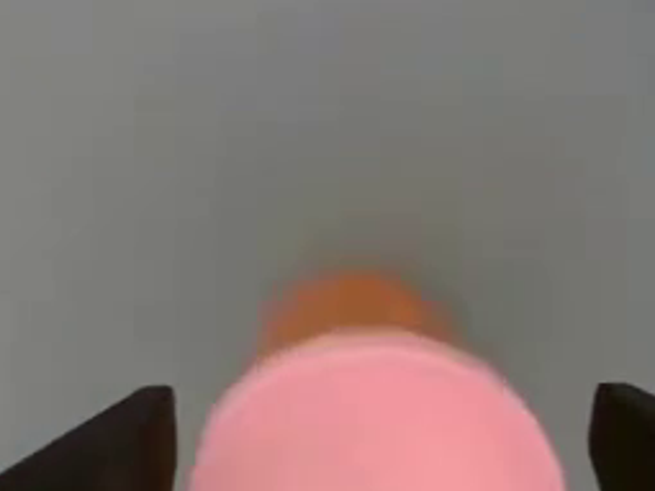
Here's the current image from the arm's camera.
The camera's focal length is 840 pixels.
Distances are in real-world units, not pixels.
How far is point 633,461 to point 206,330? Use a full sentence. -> The segment joining point 633,461 and point 206,330 has a length of 0.086 meters.
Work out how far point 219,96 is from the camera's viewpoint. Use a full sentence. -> The distance between the camera and point 219,96 comes out to 0.151 meters.
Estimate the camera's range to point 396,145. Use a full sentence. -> Measured from the camera, point 396,145 is 0.152 meters away.
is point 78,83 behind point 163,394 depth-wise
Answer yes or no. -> yes
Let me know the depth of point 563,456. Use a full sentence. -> The distance from the camera to point 563,456 is 0.160 meters.
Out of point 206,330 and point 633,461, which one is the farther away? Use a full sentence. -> In this photo, of point 206,330 and point 633,461, the more distant one is point 206,330.
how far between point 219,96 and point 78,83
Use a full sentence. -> The straight-line distance between point 219,96 and point 78,83 is 0.026 meters.
